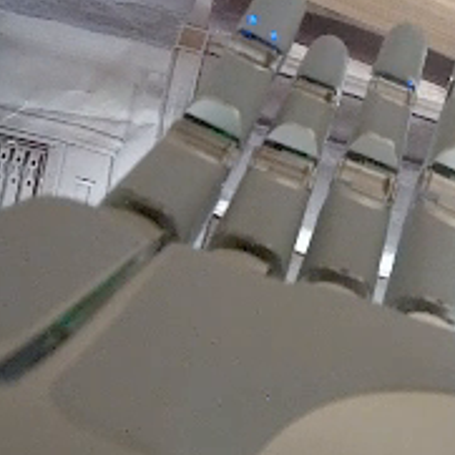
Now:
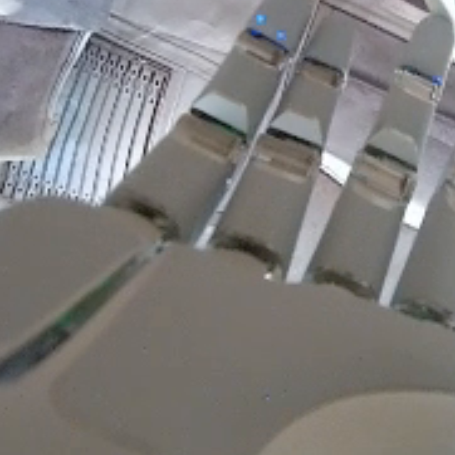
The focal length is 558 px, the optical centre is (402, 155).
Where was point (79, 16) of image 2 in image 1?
out of view
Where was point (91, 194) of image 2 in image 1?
out of view
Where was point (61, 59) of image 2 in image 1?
out of view
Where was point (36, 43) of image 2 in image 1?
out of view
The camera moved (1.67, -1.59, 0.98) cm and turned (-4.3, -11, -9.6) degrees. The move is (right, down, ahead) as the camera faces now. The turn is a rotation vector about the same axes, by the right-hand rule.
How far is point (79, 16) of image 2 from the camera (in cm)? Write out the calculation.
Match in image 1: out of view, so can't triangulate
Estimated depth ≈ 57.4 cm
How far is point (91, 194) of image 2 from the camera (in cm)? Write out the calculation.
Match in image 1: out of view, so can't triangulate
Estimated depth ≈ 59.2 cm
